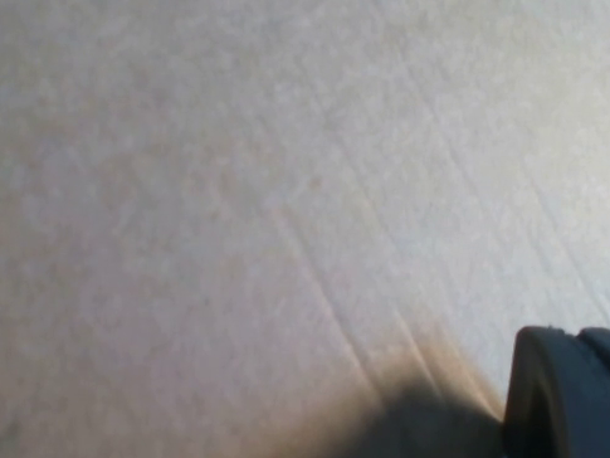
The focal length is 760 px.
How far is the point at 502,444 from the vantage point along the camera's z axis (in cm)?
11.9

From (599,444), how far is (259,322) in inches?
1.89

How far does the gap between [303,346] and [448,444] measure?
0.090 ft

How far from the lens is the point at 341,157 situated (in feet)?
0.405

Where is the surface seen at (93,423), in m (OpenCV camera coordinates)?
(-0.027, 0.025, 0.098)

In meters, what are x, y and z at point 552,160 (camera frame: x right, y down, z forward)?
(0.045, -0.012, 0.140)

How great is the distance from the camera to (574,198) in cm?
13.9

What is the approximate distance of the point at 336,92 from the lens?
12.6cm

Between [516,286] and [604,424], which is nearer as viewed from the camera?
[604,424]

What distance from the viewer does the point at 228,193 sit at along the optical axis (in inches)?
4.49

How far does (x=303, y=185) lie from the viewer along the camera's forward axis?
0.119 m

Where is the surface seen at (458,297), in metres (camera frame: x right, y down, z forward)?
(0.025, 0.011, 0.124)

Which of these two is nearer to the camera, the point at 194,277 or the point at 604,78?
the point at 194,277

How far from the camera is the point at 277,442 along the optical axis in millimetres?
108

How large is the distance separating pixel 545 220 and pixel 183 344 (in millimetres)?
68

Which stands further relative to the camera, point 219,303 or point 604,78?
point 604,78

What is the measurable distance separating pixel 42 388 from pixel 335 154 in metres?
0.057

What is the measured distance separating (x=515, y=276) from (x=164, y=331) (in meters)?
0.060

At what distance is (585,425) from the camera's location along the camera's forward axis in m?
0.087

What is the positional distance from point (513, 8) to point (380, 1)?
30 millimetres

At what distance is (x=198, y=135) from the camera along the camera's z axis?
115 millimetres
